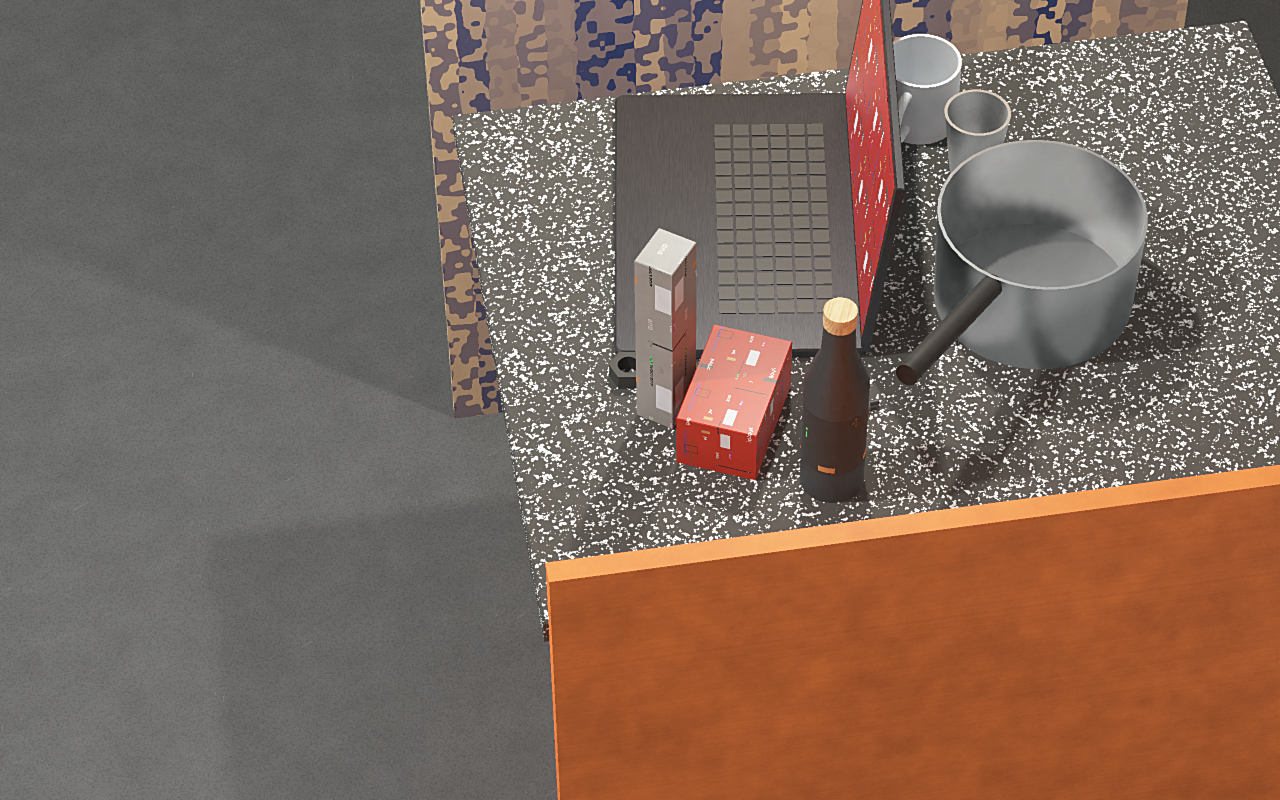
| the box located at x=665, y=325 ↔ the nut located at x=622, y=376 distance (centimeters) | 14 |
| the box located at x=665, y=325 z-depth (centimeters) | 296 |
| the surface at x=835, y=56 depth value (centimeters) | 366 |
